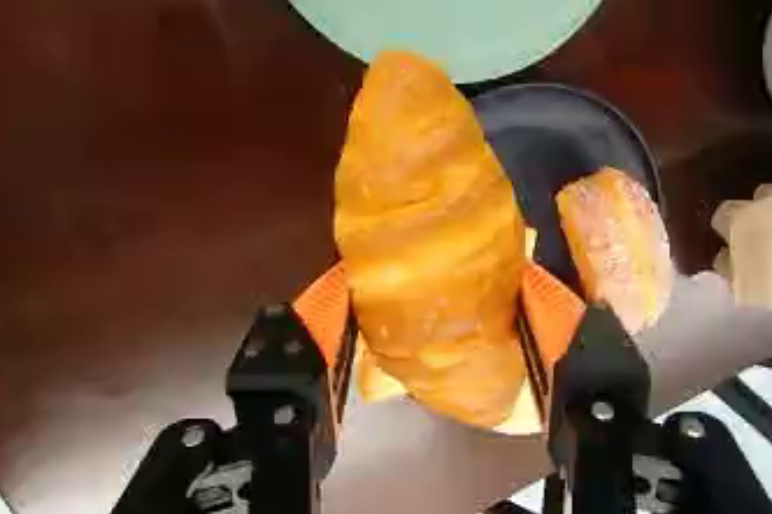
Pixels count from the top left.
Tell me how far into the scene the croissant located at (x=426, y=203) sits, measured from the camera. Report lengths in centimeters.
around 16.6 cm
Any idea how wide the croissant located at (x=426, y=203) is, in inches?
around 2.3 in
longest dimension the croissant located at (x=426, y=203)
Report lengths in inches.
around 4.3 in
